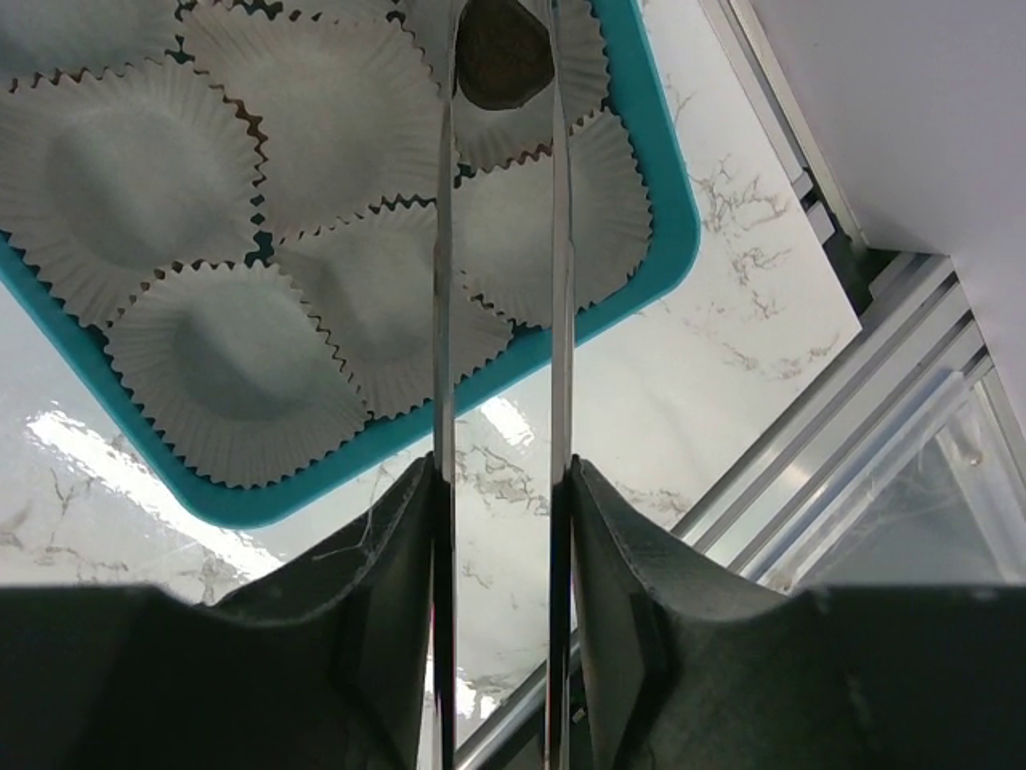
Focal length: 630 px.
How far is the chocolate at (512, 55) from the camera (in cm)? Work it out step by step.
Physical size ≈ 2.8 cm
Opposite edges: (456, 55), (550, 55)
Size in the image = 550 - 456 = 94 px
Depth = focal length × physical size / size in the image = 630 × 2.8 / 94 = 18.8 cm
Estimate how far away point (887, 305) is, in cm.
34.1
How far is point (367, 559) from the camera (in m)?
0.088
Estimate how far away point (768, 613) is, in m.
0.041
